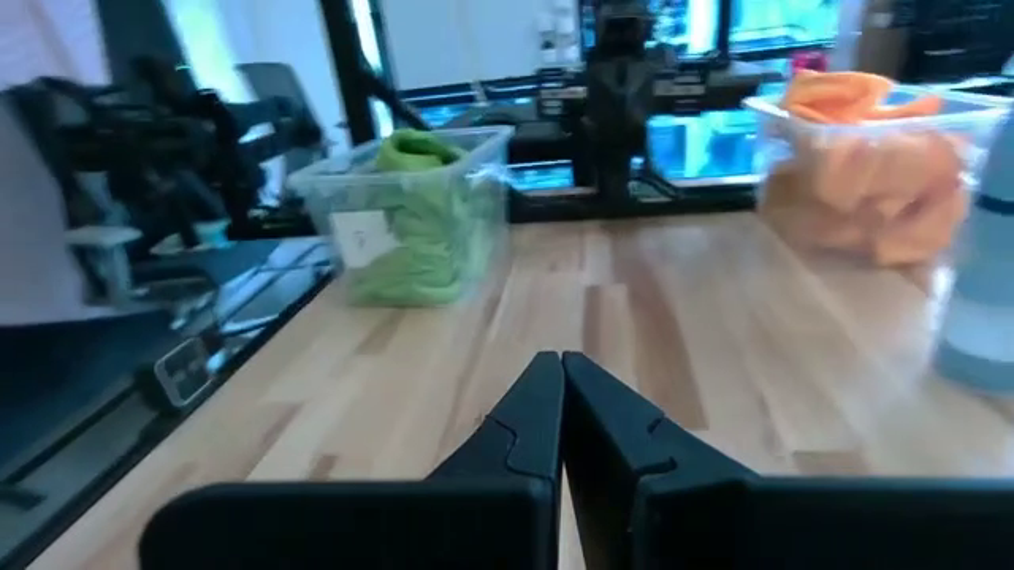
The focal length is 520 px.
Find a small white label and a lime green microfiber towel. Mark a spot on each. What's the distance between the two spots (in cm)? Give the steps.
Small white label: at (360, 230), depth ≈ 54.2 cm
Lime green microfiber towel: at (417, 276), depth ≈ 55.9 cm
Difference across the image ≈ 7.5 cm
Depth difference = 55.9 − 54.2 = 1.7 cm
Total distance = √(difference across the image² + depth difference²) = √(7.5² + 1.7²) = 7.7 cm
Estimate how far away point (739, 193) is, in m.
0.735
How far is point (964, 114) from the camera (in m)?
0.430
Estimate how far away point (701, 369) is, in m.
0.403
